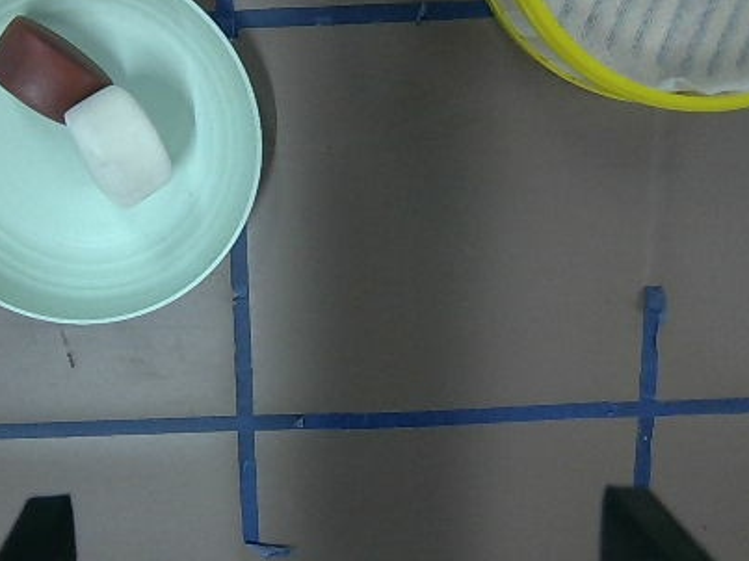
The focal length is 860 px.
**How much do the fingers need to go left or right to get in line with the plate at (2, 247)? (Unit: centimeters) Answer in a sentence.**
It's 16.2 centimeters left.

**what is distance of the plate to the camera
(Unit: centimeters) Tell me briefly.**
About 48.5 centimeters from the camera.

